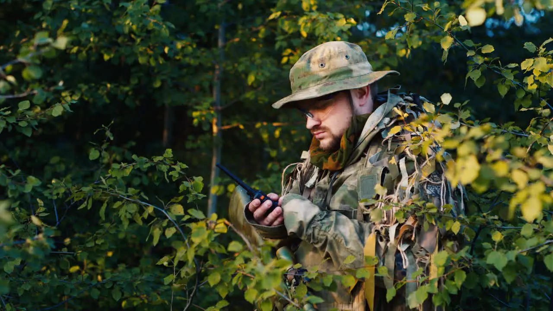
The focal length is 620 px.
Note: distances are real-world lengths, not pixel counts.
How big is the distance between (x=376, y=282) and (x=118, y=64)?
4.46 meters

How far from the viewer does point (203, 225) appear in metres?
2.25

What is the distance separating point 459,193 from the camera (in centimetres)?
296

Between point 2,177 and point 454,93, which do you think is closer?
point 2,177

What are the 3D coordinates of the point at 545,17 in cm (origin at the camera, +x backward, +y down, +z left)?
(-936, -209, -406)

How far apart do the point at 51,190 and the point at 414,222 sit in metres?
2.29

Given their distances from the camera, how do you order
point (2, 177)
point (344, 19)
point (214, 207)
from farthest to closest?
1. point (214, 207)
2. point (344, 19)
3. point (2, 177)

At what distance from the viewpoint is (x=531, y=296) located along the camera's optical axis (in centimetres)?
406

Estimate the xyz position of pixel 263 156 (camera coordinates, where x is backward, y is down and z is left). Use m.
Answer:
(-8.44, 0.01, 0.18)

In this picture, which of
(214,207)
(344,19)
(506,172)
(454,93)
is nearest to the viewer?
(506,172)

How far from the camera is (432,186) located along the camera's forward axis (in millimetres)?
2814

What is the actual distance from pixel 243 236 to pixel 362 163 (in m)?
1.06

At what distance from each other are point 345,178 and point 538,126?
3.90 ft

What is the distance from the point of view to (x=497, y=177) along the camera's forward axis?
1881mm

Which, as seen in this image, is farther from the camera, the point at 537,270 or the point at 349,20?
the point at 537,270

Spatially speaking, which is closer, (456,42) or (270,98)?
(456,42)

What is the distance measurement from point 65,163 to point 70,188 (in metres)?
2.59

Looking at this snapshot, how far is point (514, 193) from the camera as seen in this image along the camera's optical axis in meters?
3.13

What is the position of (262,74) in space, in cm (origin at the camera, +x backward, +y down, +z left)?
(-575, -75, 13)

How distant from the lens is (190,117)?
24.3 ft

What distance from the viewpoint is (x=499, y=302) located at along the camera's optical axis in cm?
390

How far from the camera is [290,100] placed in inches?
128

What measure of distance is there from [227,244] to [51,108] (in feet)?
11.3
